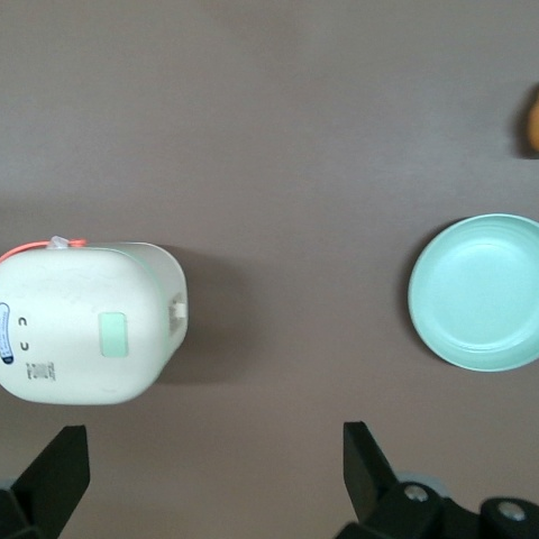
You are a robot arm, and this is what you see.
remaining gripper advance to the pale green button: 253 mm
the pale green button sideways correction: Left by 121 mm
